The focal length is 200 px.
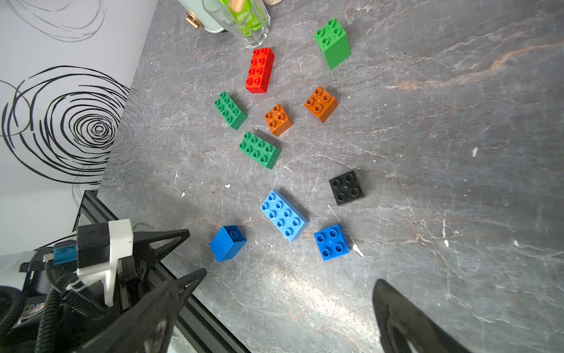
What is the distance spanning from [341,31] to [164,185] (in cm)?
41.9

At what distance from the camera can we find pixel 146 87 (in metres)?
0.525

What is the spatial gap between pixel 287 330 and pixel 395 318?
23.3 centimetres

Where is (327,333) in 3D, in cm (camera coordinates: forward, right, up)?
(24.3, 5.4, -17.6)

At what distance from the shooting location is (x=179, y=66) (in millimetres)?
467

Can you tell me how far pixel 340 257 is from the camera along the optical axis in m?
0.249

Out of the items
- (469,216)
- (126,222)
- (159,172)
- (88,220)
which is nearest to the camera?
(469,216)

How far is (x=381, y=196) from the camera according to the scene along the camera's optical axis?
238mm

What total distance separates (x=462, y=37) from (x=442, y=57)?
24 millimetres

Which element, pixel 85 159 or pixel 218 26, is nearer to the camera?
pixel 218 26

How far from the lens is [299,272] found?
0.268m

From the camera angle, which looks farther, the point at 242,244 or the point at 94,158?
the point at 94,158

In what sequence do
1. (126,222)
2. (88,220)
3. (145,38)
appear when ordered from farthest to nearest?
(145,38) > (88,220) > (126,222)

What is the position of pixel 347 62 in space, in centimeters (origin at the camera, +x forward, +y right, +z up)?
(28.1, 9.1, 14.8)

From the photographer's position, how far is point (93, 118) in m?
0.564

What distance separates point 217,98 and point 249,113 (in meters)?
0.093

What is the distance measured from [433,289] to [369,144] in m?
0.157

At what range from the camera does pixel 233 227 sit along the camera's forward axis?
0.314m

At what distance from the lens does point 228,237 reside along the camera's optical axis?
11.46 inches

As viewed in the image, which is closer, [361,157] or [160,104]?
[361,157]

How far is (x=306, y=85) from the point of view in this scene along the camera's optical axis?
0.998ft

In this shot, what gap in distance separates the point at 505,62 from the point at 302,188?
0.795 feet

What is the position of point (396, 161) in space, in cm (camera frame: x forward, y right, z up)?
(23.7, 13.3, 1.6)
